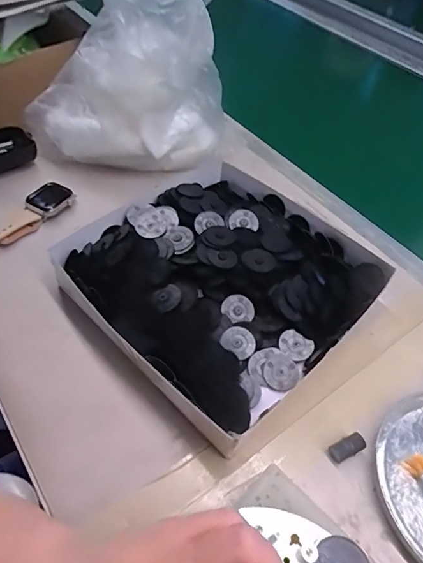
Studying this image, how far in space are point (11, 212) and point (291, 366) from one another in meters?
0.29

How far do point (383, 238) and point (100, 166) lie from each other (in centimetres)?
30.9

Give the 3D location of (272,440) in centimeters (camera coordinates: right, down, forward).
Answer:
(4.2, 11.0, 28.3)

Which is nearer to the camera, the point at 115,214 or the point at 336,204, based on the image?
the point at 115,214

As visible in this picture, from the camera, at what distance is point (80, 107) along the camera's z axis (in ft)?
1.35

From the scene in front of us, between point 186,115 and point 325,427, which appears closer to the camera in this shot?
point 325,427

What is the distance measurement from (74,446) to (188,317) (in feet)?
0.39

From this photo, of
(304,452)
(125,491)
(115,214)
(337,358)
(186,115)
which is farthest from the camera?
(186,115)

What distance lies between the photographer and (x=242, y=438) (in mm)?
281

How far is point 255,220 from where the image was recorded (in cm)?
38.0

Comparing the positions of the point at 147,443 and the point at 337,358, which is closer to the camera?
the point at 147,443

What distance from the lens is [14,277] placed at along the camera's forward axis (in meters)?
0.35

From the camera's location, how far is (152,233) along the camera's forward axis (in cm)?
35.4

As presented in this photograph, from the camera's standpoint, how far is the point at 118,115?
404 mm

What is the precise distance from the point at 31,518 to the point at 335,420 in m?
0.20

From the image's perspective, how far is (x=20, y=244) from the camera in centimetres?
37.9

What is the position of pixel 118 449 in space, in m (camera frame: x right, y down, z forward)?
(-0.062, 0.112, 0.274)

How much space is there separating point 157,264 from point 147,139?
162 millimetres

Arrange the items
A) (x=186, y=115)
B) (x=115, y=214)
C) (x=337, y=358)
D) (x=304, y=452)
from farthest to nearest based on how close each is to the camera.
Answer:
(x=186, y=115) > (x=115, y=214) > (x=337, y=358) > (x=304, y=452)

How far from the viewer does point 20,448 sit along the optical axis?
0.28m

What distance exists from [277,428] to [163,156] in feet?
0.98

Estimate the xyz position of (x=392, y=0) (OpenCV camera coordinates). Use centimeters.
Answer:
(45.8, -71.1, 104.7)

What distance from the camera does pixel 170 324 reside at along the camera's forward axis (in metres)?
0.31
